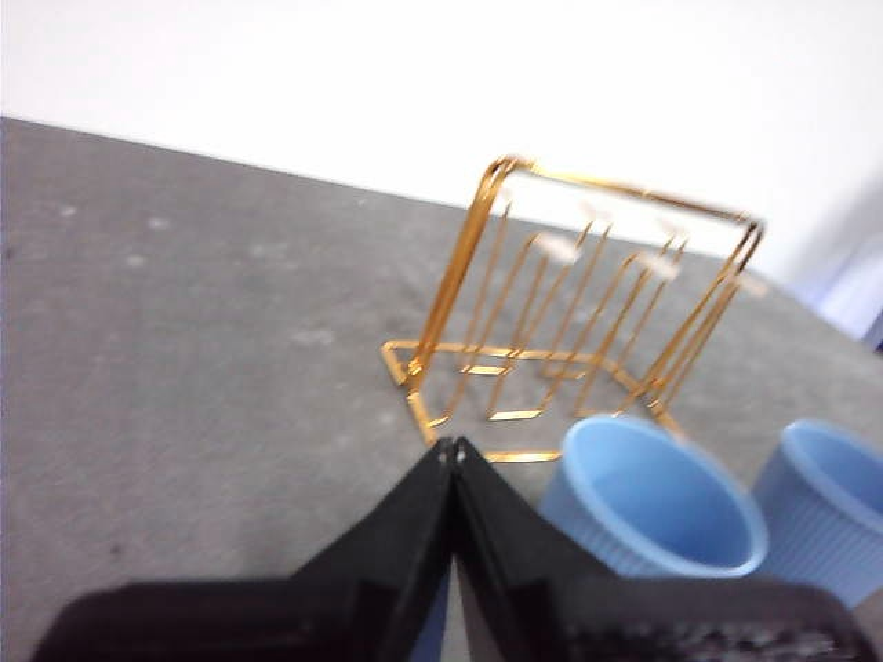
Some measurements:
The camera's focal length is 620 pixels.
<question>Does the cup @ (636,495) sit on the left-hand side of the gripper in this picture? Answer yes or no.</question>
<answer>No</answer>
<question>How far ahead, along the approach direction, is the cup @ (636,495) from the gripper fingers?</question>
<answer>13.5 cm</answer>
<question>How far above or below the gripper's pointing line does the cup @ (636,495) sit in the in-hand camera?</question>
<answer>Down 10.4 cm</answer>
